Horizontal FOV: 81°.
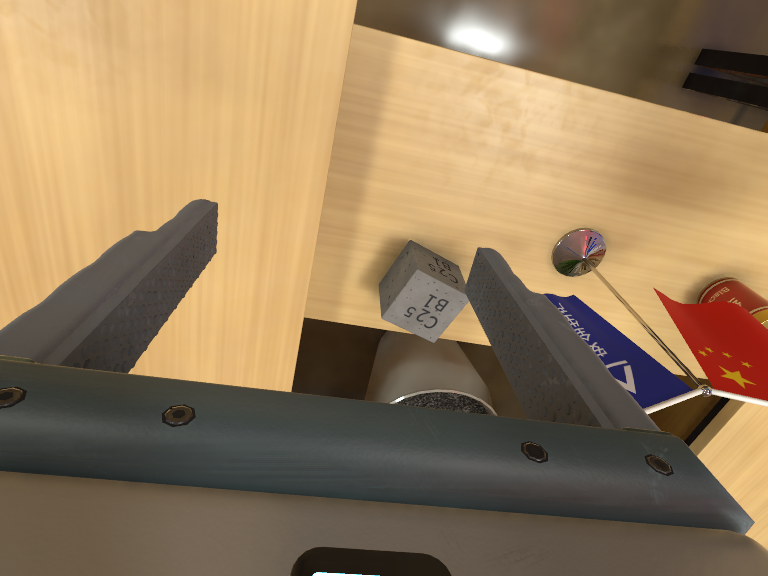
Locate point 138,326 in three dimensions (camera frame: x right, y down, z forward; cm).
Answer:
(-6.8, 1.1, 12.4)

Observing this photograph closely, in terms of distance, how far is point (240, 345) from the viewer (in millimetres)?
709

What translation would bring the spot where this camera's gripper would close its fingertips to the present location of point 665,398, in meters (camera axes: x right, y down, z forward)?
(0.309, 0.133, 0.257)

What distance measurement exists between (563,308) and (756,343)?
229mm

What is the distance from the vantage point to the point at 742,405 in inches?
33.44

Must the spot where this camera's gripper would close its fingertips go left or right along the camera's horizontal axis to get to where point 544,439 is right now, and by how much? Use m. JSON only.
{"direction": "right", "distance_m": 0.045}

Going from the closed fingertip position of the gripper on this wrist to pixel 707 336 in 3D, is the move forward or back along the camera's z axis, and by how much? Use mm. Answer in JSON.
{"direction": "forward", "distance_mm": 363}

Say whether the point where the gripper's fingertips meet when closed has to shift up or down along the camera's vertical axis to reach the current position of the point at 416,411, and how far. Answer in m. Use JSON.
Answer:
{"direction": "down", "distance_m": 0.040}

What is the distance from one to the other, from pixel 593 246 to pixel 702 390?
31.1 centimetres

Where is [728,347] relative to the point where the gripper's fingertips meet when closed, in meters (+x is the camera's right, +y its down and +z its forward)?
(0.442, 0.091, 0.344)

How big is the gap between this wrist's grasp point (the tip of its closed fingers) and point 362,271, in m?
0.540

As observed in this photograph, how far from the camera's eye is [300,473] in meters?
0.063

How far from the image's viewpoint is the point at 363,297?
774mm

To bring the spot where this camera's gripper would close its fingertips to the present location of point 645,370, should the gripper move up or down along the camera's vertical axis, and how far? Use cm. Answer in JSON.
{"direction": "down", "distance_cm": 11.1}

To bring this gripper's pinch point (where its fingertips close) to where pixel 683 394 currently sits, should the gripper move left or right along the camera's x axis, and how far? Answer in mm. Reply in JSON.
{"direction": "right", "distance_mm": 330}

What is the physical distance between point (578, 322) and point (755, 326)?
0.765 ft

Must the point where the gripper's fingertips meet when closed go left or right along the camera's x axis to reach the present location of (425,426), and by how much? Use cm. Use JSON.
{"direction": "right", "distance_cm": 2.3}

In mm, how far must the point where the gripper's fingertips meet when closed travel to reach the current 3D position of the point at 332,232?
509

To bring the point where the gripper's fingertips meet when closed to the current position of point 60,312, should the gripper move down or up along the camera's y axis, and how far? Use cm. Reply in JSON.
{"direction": "down", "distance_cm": 2.4}

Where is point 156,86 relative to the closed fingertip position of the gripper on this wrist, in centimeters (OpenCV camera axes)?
(-24.2, -21.1, 30.0)
